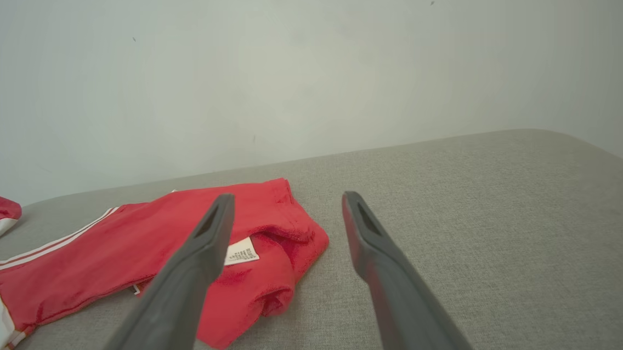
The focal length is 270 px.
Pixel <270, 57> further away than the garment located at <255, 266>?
yes
